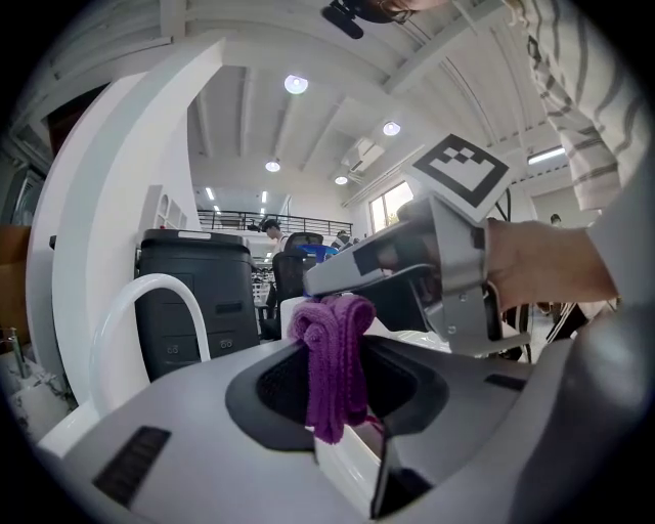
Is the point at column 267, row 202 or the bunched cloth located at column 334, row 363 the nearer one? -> The bunched cloth located at column 334, row 363 is the nearer one.
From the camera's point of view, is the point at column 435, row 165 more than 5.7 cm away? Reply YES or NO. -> YES
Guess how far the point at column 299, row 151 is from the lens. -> 517.4 cm from the camera.
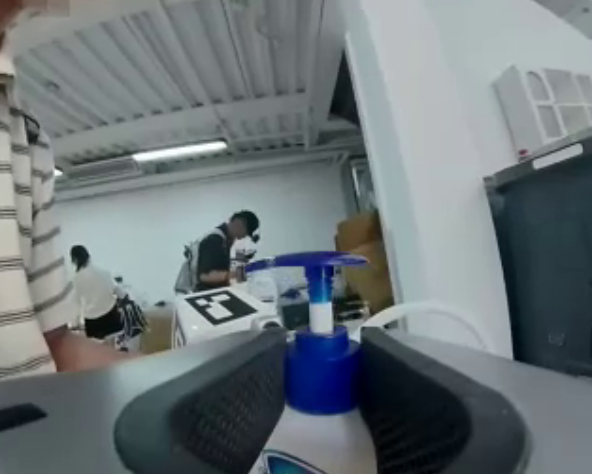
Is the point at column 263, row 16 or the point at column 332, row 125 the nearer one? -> The point at column 263, row 16 is the nearer one.
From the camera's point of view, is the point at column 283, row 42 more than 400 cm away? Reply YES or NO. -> NO
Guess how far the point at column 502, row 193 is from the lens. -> 71.3 cm from the camera.
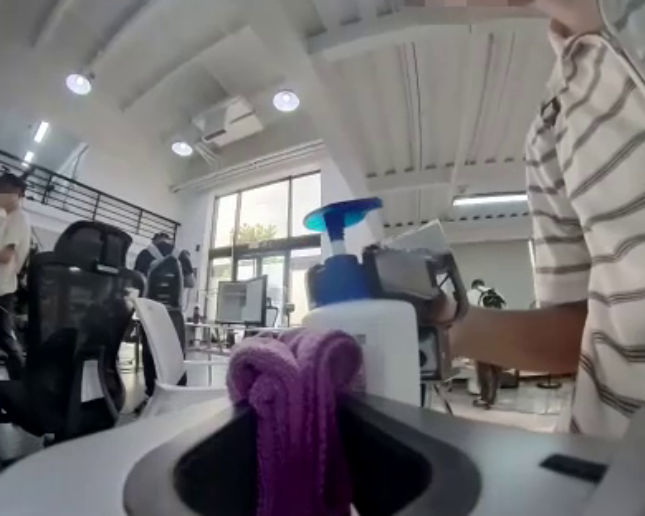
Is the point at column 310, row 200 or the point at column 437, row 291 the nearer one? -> The point at column 437, row 291 is the nearer one.
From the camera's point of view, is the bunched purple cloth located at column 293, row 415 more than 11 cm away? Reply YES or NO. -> NO
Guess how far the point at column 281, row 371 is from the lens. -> 8.1 cm from the camera.
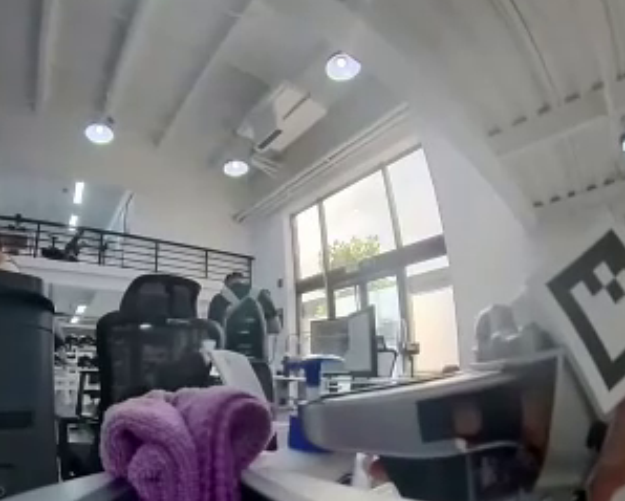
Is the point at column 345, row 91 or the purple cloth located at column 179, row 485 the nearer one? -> The purple cloth located at column 179, row 485 is the nearer one.
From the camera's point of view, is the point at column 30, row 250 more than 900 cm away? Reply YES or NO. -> NO
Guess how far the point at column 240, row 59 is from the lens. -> 504.6 cm from the camera.
